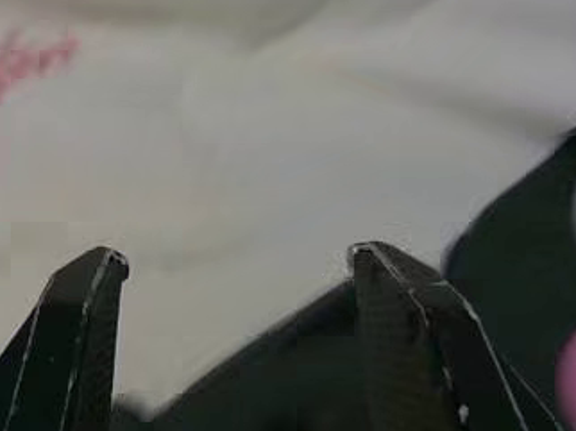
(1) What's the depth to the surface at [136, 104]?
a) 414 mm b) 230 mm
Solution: b
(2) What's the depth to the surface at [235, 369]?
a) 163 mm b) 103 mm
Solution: a
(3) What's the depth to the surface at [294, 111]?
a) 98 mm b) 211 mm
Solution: b
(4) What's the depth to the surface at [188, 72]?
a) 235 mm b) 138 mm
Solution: a
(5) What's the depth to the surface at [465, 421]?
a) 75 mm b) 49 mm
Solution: a
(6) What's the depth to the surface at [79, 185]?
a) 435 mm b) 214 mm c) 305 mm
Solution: b
